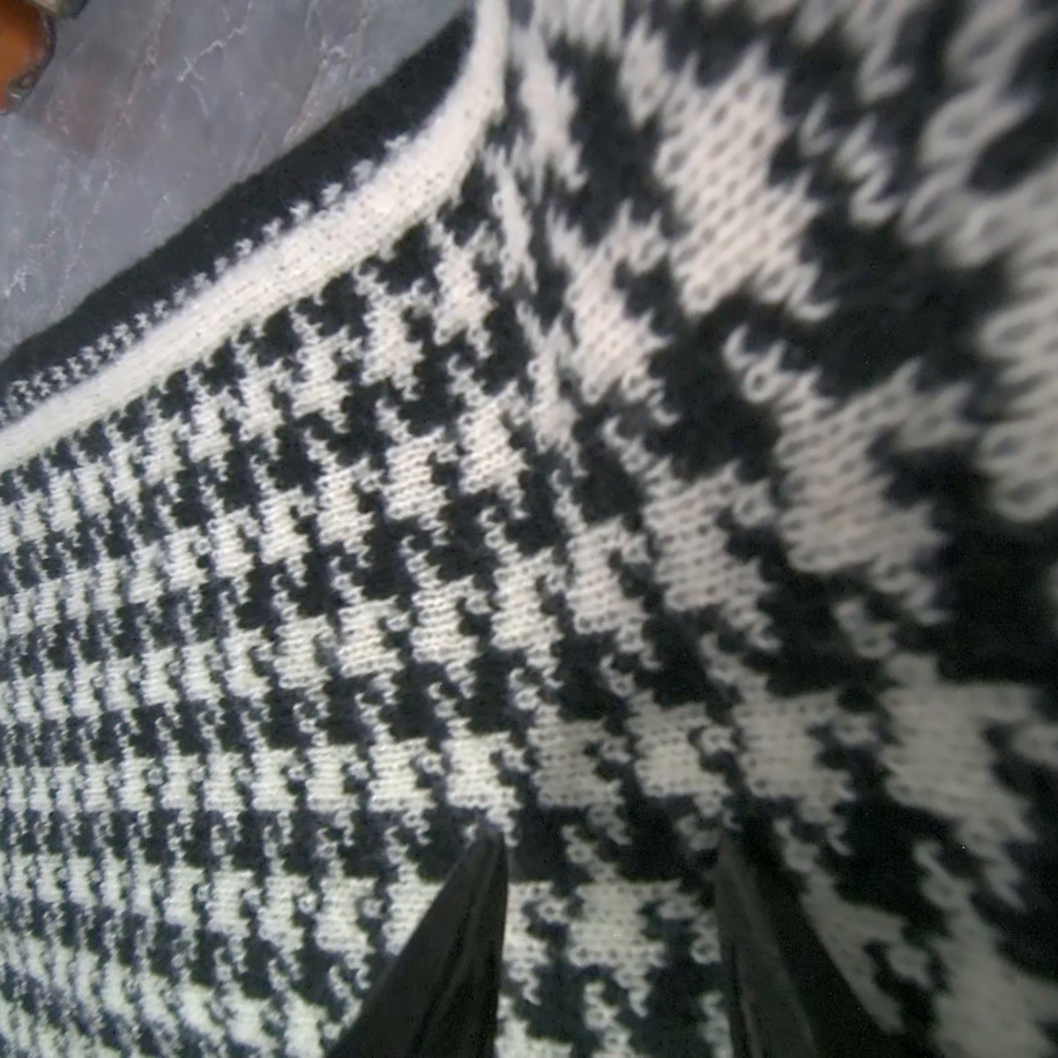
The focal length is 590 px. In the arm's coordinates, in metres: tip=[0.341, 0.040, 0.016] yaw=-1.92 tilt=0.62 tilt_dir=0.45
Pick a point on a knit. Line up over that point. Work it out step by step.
Knit: pixel (426, 549)
Where the gripper would land: (619, 865)
Gap right in the image: about -0.043 m
Gap up in the image: about 0.045 m
Image right, in the arm's axes = (cos(yaw), sin(yaw)) = (cos(-1.92), sin(-1.92)) = (-0.342, -0.940)
Image up, in the arm's axes = (-sin(yaw), cos(yaw)) = (0.940, -0.342)
Move = gap right * image right + gap up * image up = -0.043 * (-0.342, -0.940) + 0.045 * (0.940, -0.342) = (0.057, 0.025) m
Goal = tip + move = (0.341, 0.040) + (0.057, 0.025) = (0.398, 0.065) m
Length of the move = sqrt(0.057^2 + 0.025^2) = 0.062 m
Lined up before the move (within 0.02 m)? 0.062 >= 0.02, so no
